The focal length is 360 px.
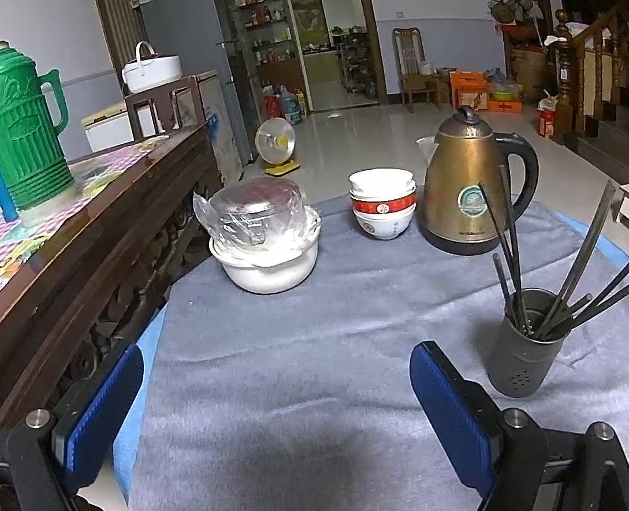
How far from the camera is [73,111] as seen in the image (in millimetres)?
1541

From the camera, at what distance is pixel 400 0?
3547 mm

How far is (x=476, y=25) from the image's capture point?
3.617m

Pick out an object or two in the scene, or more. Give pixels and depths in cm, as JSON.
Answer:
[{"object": "wooden sideboard", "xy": [40, 280], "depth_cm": 32.0}, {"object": "dark grey utensil cup", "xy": [526, 349], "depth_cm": 29.7}, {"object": "plastic-wrapped white pot", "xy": [266, 244], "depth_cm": 49.9}, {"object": "bronze kettle", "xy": [471, 186], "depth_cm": 50.8}, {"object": "green thermos", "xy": [21, 134], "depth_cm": 39.6}, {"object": "cloth-covered round table", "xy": [332, 429], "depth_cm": 35.3}]

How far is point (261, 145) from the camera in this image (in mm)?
2543

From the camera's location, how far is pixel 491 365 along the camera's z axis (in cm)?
36.5

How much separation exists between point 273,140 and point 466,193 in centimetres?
222.8

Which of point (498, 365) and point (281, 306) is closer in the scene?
point (498, 365)

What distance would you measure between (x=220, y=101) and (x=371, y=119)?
2.006 m

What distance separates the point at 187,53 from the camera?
2.396m

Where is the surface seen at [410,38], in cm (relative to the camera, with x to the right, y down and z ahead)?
(128.4, -269.1, 375.8)

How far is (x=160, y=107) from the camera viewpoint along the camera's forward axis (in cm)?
142.4

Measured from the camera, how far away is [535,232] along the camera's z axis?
0.585m

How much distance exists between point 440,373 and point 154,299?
0.584 meters

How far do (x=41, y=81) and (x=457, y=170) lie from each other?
0.726 meters

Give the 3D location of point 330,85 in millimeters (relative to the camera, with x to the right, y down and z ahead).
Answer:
(268, -2399, 4617)

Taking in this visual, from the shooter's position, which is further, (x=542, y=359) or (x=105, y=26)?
(x=105, y=26)

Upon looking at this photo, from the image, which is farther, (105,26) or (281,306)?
(105,26)
